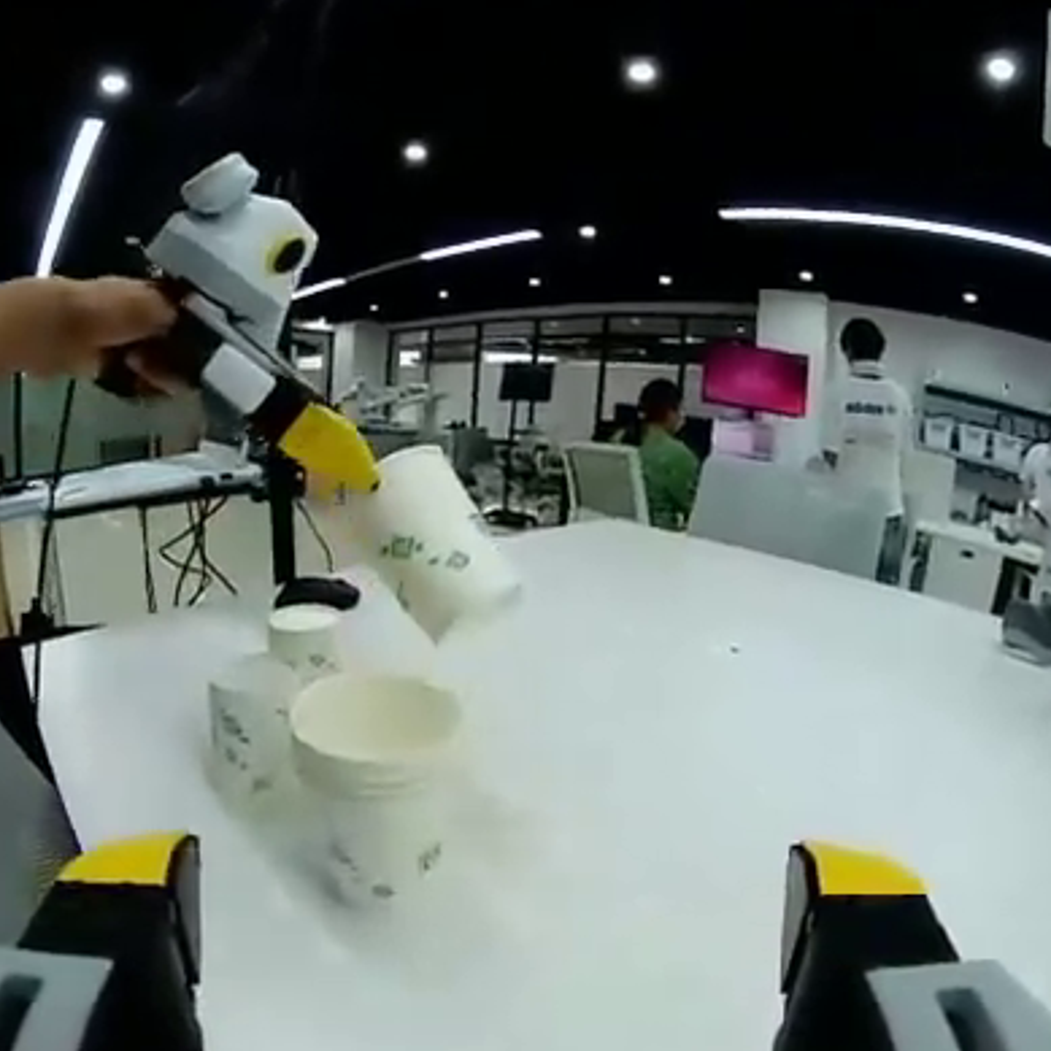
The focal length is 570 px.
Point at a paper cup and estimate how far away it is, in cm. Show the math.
Location: (428, 547)
Edge pixels: (378, 462), (472, 616)
Size in the image = √((472 − 378)² + (616 − 462)²) = 180 px
Actual size ≈ 8.8 cm
Depth = focal length × actual size ÷ size in the image = 570 × 8.8 ÷ 180 = 27.9 cm
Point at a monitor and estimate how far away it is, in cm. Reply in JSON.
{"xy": [747, 376], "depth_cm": 277.7}
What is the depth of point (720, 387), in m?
2.832
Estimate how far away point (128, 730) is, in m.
0.359
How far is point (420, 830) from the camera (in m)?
0.226
